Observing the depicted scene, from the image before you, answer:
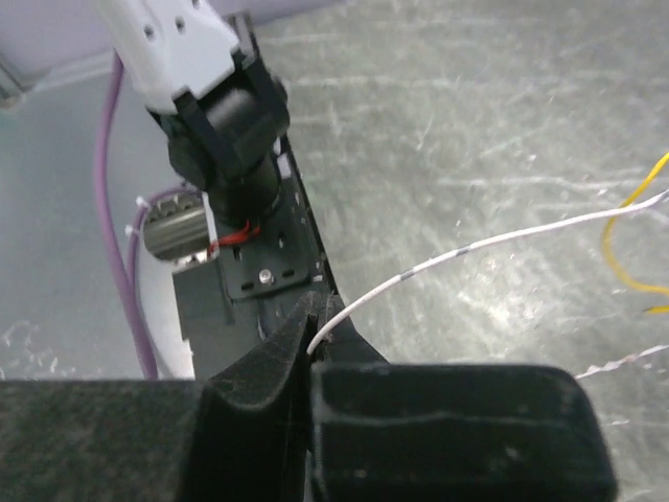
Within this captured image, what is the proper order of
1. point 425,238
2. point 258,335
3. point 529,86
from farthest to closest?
point 529,86 > point 425,238 > point 258,335

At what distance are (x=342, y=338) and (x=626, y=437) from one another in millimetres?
297

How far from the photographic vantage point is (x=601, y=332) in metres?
0.335

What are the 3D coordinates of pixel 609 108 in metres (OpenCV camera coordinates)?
(0.273, -0.141, 0.440)

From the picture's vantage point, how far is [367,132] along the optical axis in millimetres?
459

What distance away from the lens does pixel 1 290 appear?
0.411 meters

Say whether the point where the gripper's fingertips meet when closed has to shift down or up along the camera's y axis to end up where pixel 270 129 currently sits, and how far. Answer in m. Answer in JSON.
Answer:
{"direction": "up", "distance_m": 0.103}

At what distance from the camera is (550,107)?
1.473ft

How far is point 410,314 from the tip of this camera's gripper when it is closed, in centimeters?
22.2

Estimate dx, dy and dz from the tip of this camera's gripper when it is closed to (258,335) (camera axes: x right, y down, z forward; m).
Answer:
(-0.056, 0.048, 0.209)

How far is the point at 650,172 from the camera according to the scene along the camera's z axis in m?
0.399

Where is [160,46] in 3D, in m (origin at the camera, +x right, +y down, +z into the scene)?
(-0.099, -0.116, 0.258)

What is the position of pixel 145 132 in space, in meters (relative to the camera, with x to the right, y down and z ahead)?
(-0.203, -0.128, 0.488)

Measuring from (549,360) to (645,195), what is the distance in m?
0.181

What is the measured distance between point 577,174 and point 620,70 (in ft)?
0.498

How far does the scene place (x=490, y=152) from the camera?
42.9cm

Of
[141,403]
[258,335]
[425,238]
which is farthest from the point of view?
[425,238]

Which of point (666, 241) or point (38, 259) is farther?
point (38, 259)

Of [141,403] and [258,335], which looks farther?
[258,335]

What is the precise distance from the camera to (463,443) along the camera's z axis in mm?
30

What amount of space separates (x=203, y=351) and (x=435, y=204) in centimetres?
23.4

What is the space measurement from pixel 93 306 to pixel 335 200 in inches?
9.07

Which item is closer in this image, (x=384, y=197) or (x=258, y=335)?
(x=258, y=335)

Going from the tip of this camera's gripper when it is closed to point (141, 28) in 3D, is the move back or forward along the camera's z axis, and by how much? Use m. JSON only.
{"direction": "forward", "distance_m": 0.100}

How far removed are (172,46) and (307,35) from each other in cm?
32.5

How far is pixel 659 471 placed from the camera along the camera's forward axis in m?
0.288

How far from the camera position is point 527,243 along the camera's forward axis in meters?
0.378
